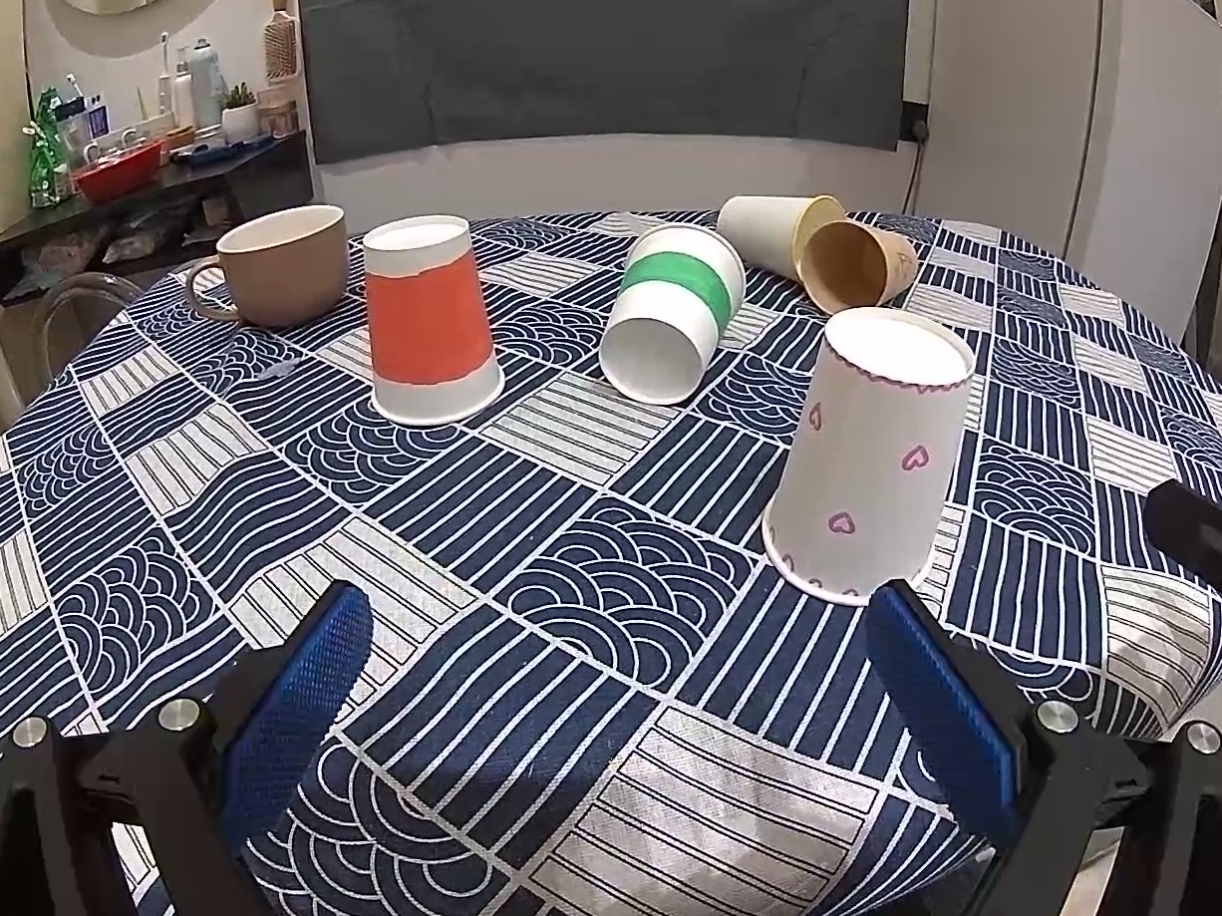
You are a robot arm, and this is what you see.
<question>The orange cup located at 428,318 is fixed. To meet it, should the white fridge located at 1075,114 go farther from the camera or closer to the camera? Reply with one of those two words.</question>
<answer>Closer</answer>
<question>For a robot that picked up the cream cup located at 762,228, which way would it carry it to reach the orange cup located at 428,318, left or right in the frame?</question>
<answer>Left</answer>
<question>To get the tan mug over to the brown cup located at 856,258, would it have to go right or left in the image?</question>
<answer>Right</answer>
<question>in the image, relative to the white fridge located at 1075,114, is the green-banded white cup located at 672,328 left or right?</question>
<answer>Left</answer>
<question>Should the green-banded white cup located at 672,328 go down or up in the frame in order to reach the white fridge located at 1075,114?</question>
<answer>Up</answer>
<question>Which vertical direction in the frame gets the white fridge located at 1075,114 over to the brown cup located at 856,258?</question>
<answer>Down</answer>
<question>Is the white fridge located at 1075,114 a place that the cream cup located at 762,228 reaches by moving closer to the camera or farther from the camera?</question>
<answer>Farther</answer>
